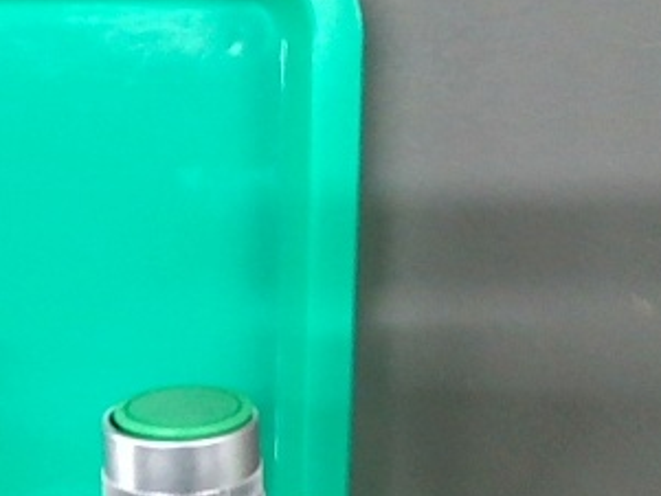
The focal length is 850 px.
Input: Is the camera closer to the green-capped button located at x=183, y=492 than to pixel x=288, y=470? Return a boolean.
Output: True
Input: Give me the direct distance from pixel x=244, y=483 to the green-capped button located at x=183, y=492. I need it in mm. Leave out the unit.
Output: 12
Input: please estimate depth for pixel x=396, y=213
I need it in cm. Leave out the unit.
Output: 28.4
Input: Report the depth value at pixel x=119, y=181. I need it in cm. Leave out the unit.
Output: 28.0
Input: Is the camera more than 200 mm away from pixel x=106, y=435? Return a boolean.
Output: False
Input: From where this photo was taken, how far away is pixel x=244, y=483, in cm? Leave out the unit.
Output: 14.4
